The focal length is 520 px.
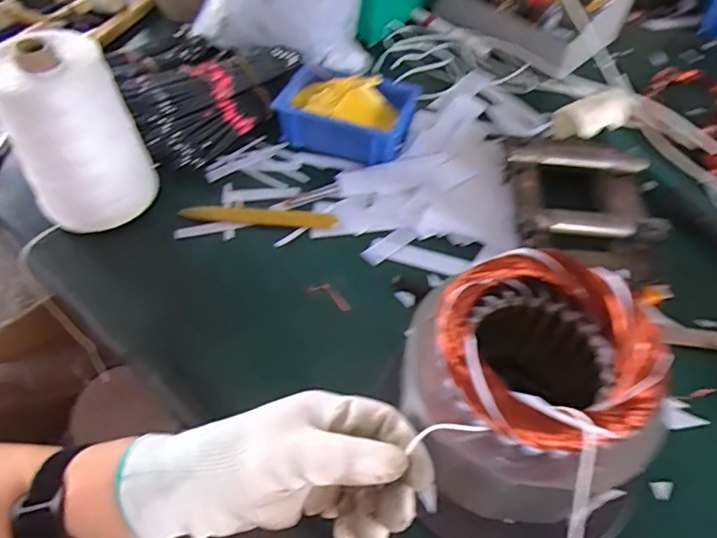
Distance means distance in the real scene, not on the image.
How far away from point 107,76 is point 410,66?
0.430 m

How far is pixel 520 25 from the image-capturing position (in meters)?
0.737

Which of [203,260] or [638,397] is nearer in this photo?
[638,397]

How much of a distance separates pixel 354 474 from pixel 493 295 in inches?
5.78

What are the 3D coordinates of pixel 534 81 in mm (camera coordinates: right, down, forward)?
(247, -263, 735)

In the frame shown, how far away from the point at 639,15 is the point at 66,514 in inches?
40.01

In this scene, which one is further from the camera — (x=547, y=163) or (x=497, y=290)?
(x=547, y=163)

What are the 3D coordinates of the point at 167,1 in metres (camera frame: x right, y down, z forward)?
(-0.300, -0.420, 0.821)

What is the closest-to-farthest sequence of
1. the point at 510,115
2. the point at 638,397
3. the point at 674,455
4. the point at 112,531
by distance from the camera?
the point at 638,397, the point at 112,531, the point at 674,455, the point at 510,115

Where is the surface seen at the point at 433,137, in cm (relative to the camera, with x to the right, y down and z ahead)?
(9.2, -16.0, 63.8)

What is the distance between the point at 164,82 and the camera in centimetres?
59.8

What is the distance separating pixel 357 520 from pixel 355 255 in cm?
28.8

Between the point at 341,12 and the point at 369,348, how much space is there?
415mm

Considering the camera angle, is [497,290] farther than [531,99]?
No

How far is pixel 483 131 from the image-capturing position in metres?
0.658

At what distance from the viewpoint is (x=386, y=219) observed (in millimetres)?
564

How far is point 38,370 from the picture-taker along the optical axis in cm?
84.0

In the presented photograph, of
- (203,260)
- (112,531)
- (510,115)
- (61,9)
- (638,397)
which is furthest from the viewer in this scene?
(61,9)

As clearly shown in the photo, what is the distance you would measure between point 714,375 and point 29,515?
52.5 cm

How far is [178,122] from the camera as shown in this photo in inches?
23.54

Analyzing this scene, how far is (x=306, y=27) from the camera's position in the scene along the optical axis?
2.114 ft

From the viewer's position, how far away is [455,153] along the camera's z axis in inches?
24.42

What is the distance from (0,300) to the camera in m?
1.401
